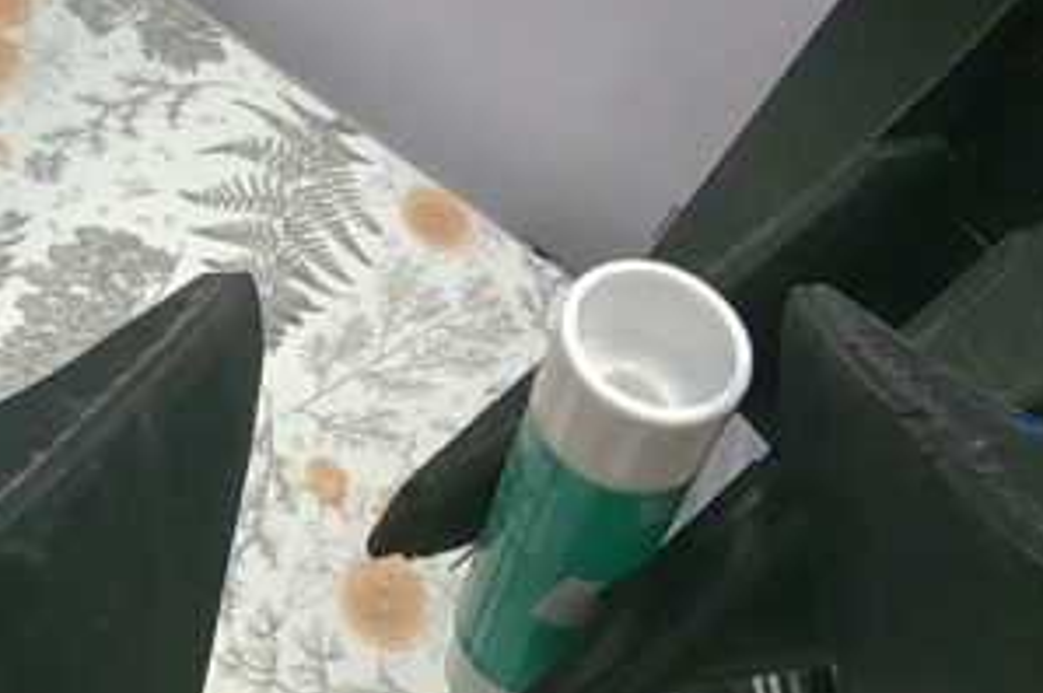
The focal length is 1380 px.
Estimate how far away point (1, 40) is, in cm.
63.8
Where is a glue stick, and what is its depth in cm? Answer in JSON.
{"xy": [638, 386], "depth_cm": 13.2}
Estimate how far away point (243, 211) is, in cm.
65.5
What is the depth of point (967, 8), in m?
0.172
